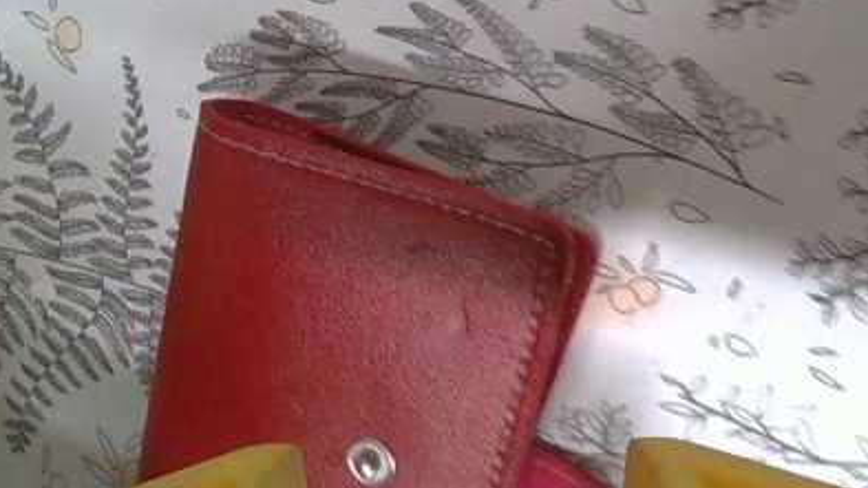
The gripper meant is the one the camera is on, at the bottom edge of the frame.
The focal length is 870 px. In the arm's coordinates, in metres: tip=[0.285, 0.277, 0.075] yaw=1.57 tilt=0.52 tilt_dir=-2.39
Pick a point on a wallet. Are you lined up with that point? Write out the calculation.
Wallet: pixel (372, 312)
Going straight down, the gripper lands at: (578, 344)
Error right in the picture ≈ -0.032 m
Error up in the picture ≈ 0.006 m
Picture right, in the arm's axes = (cos(yaw), sin(yaw)) = (cos(1.57), sin(1.57)) = (0.001, 1.000)
Picture up, in the arm's axes = (-sin(yaw), cos(yaw)) = (-1.000, 0.001)
Move = error right · picture right + error up · picture up = -0.032 · (0.001, 1.000) + 0.006 · (-1.000, 0.001) = (-0.006, -0.032) m
New position = tip + move = (0.285, 0.277) + (-0.006, -0.032) = (0.279, 0.245) m
Distance to move = √((-0.006)² + (-0.032)²) = 0.033 m
Lined up (within 0.02 m)? 0.033 ≥ 0.02, so no
